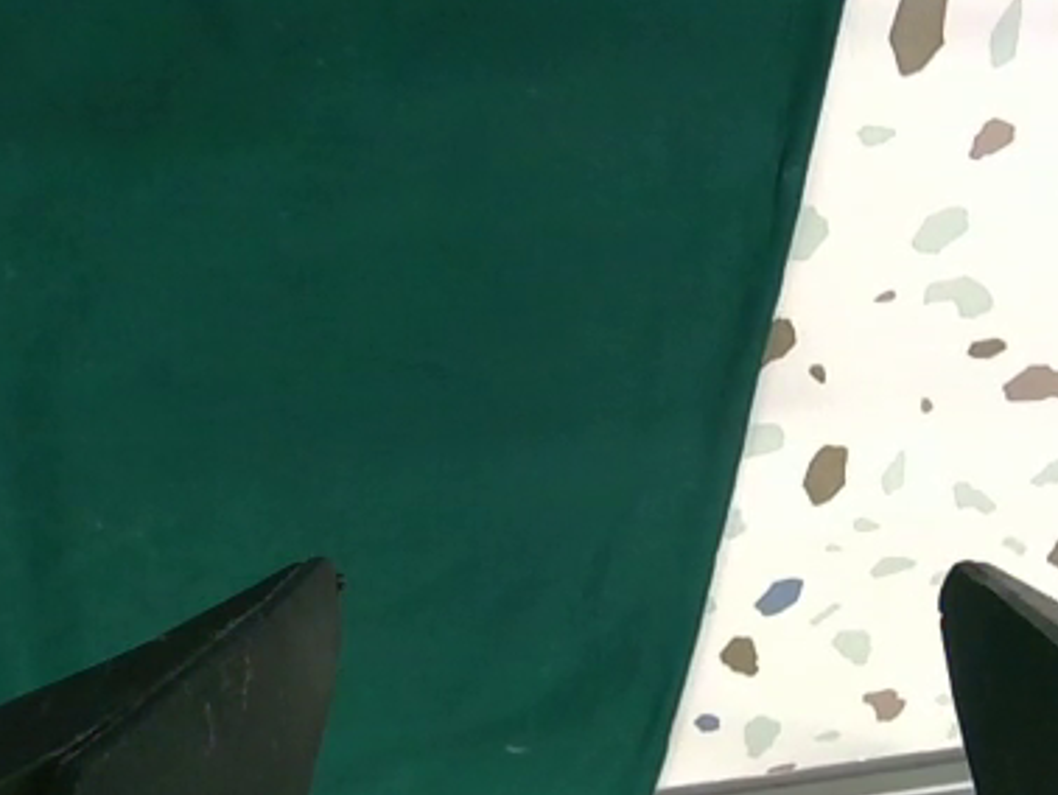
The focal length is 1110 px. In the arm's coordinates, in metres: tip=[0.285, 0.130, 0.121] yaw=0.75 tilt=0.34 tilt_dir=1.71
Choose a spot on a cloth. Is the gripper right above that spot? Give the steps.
Cloth: at (270, 166)
Where the gripper would land: (541, 256)
Error right in the image ~ -0.053 m
Error up in the image ~ 0.024 m
Image right, in the arm's axes = (cos(yaw), sin(yaw)) = (cos(0.75), sin(0.75)) = (0.732, 0.682)
Image up, in the arm's axes = (-sin(yaw), cos(yaw)) = (-0.682, 0.732)
Move = error right * image right + error up * image up = -0.053 * (0.732, 0.682) + 0.024 * (-0.682, 0.732) = (-0.055, -0.019) m
New position = tip + move = (0.285, 0.130) + (-0.055, -0.019) = (0.230, 0.111) m
Distance to move = sqrt((-0.055)**2 + (-0.019)**2) = 0.058 m
Lined up (within 0.02 m)? 0.058 >= 0.02, so no
